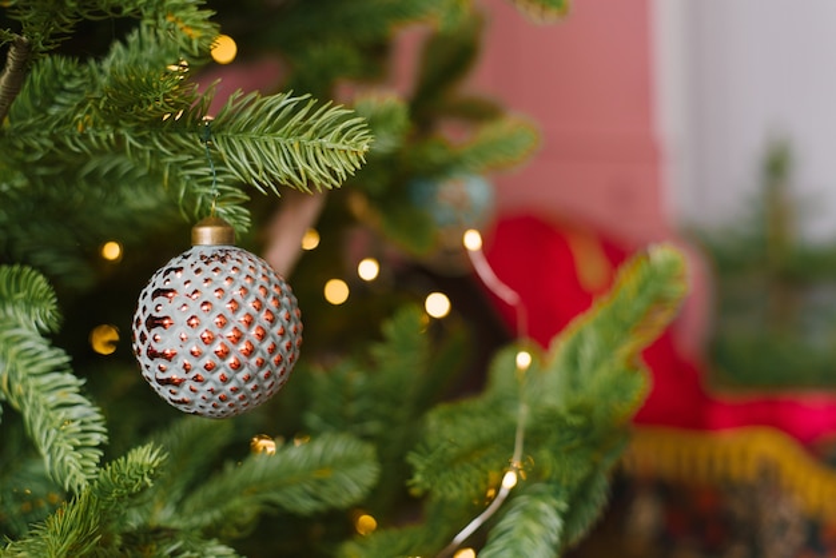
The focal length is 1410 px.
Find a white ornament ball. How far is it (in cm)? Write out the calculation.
Pixel: (215, 327)
Edge pixels: (215, 218), (218, 415)
Apparent size = √((218 − 215)² + (415 − 218)²) = 197 px
Actual size ≈ 9.2 cm
Depth = focal length × actual size / apparent size = 1410 × 9.2 / 197 = 65.8 cm
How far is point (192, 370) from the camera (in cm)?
65.3
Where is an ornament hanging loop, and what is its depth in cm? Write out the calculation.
Pixel: (209, 158)
Edge pixels: (204, 116), (214, 215)
Apparent size = √((214 − 204)² + (215 − 116)²) = 100 px
Actual size ≈ 4.7 cm
Depth = focal length × actual size / apparent size = 1410 × 4.7 / 100 = 66.3 cm
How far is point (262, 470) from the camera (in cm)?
80.8
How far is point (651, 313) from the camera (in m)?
0.918
